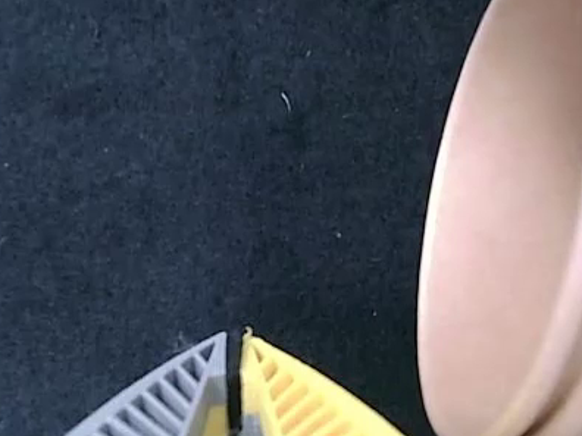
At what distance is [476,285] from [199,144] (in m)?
0.063

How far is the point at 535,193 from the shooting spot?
0.431 ft

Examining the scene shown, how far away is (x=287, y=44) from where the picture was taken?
14.4 centimetres

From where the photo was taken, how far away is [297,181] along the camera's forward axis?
0.456 feet

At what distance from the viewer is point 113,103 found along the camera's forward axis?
0.141m

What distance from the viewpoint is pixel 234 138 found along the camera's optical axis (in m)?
0.140

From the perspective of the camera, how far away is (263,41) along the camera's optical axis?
14.4 cm

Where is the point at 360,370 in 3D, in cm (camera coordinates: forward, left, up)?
(13.3, -1.4, -3.1)

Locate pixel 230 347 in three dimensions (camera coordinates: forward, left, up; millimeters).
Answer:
(133, 12, -26)

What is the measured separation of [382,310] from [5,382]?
0.078 m

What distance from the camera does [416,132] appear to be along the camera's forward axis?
14.1 cm

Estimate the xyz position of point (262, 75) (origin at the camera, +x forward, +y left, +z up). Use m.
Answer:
(0.142, 0.006, 0.030)

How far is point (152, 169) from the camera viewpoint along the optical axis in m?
0.139

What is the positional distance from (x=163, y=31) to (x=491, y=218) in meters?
0.078

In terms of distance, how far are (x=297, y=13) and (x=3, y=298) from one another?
0.085 meters

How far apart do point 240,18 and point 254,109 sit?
0.066 feet

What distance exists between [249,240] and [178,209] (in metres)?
0.016

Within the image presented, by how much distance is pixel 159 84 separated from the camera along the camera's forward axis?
0.466 ft
